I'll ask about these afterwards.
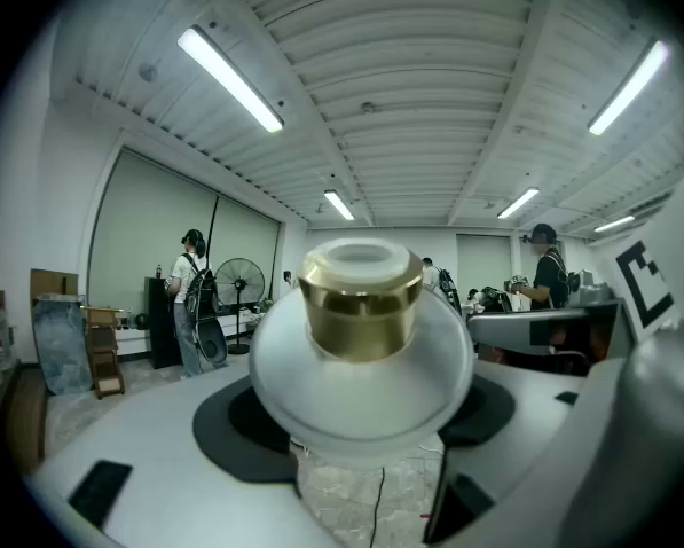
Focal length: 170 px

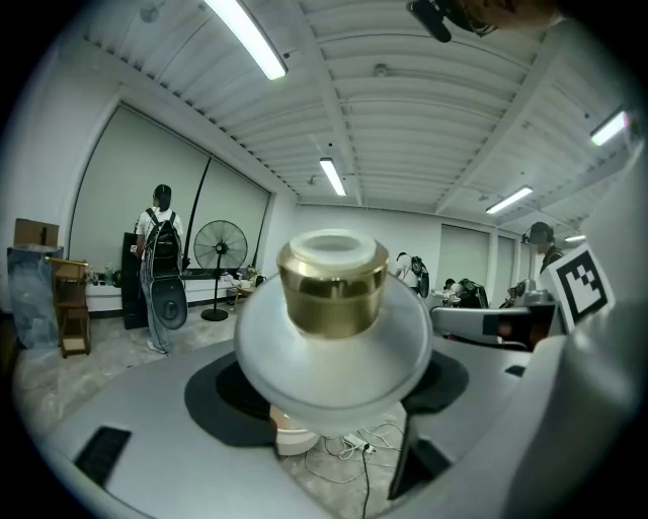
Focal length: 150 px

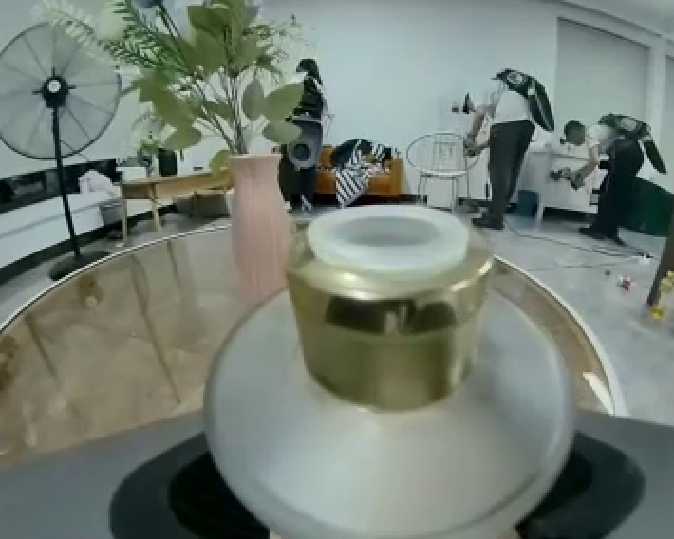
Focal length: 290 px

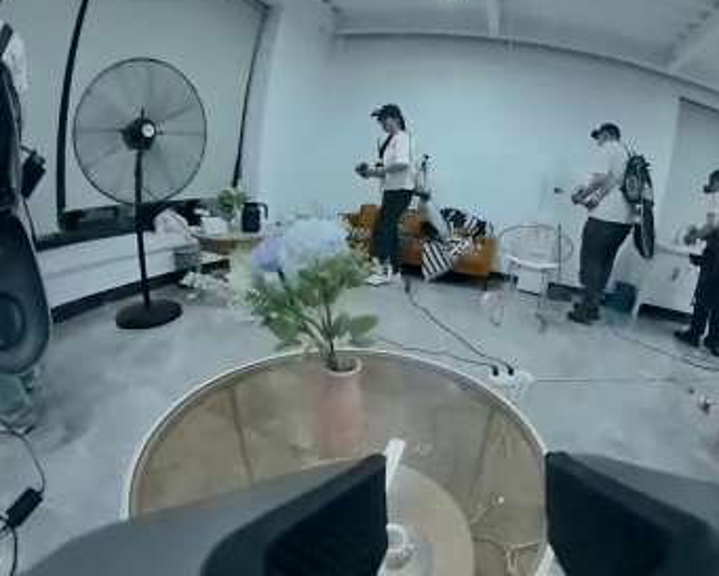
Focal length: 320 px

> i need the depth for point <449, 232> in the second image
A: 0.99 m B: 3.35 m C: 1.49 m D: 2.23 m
B
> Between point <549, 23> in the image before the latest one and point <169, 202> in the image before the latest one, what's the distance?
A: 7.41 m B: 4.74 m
B
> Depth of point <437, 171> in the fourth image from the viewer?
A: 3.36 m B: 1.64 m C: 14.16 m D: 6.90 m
A
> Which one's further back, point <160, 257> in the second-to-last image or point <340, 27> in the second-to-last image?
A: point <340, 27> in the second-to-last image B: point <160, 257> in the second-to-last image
A
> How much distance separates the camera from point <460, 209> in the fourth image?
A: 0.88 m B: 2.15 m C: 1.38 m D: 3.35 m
D
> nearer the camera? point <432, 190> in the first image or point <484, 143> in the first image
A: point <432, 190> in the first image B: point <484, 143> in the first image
B
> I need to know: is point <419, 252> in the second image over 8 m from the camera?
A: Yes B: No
B
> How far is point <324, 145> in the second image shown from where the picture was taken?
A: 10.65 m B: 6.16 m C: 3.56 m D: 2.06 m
D
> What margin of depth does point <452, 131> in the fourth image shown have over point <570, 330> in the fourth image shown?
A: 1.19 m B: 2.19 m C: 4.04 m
A
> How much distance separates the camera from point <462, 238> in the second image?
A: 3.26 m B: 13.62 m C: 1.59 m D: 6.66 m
A
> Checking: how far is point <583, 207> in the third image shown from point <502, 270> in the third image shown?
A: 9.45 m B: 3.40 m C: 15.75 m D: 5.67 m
B
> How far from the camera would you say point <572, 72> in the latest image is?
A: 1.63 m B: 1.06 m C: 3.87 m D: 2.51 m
D
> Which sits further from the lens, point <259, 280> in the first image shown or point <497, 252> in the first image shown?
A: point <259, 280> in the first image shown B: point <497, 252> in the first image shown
B
